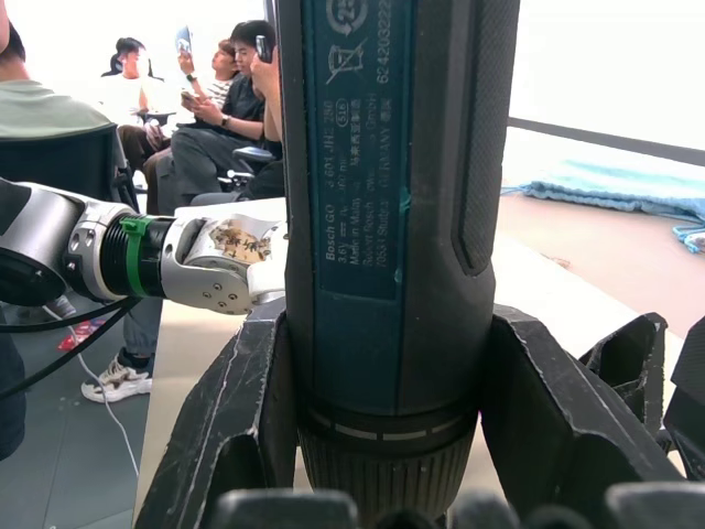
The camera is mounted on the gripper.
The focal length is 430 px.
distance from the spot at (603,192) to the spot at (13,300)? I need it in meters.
Roughly 0.672 m
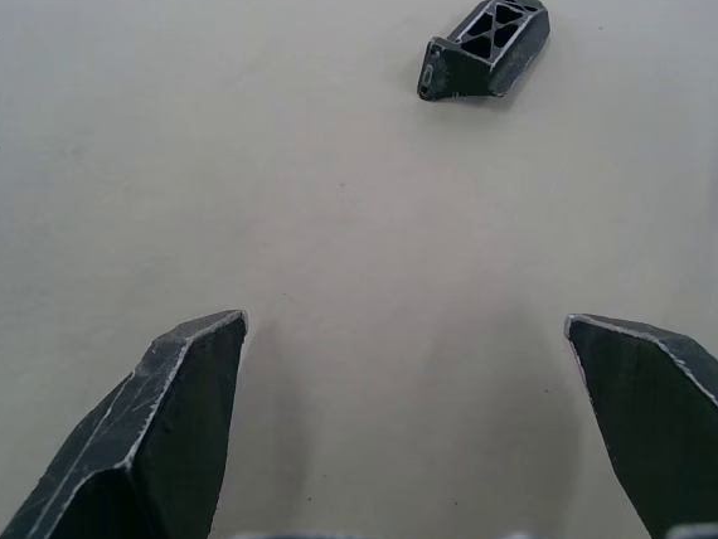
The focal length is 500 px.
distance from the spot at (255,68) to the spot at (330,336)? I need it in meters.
Roughly 0.104 m
